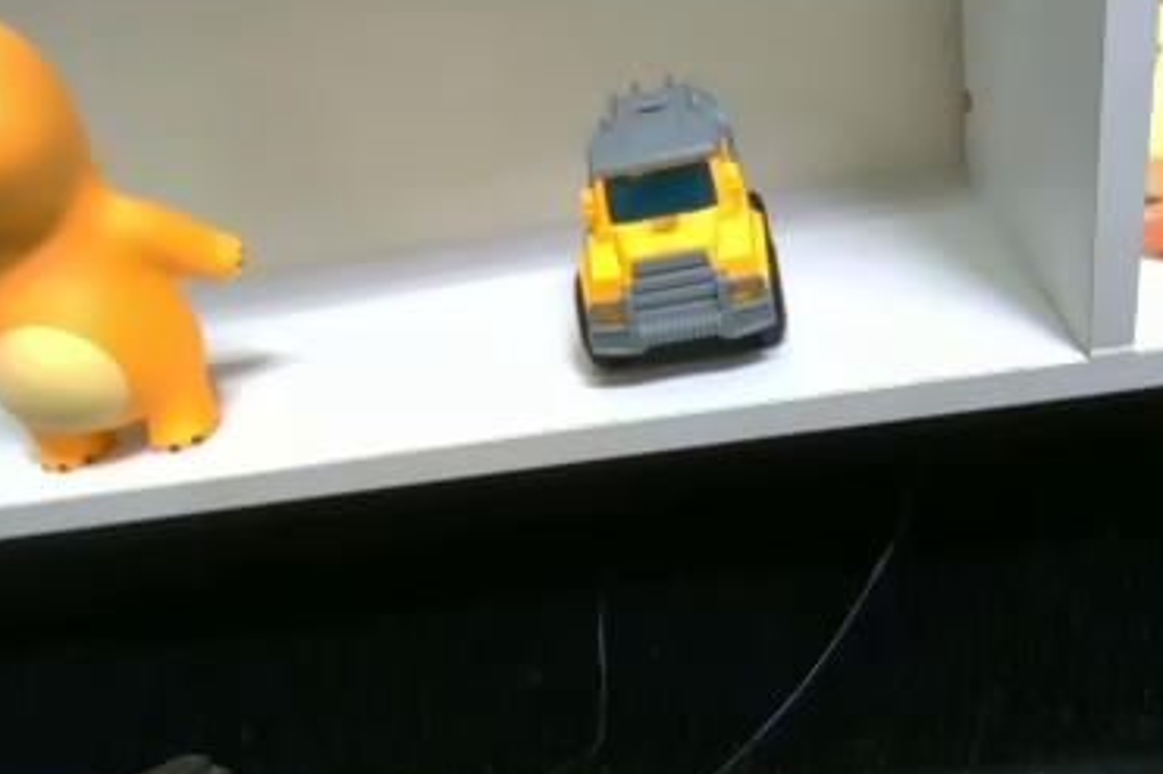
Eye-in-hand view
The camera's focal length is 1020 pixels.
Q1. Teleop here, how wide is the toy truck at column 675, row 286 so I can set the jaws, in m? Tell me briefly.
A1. The breadth of the toy truck at column 675, row 286 is about 0.056 meters.

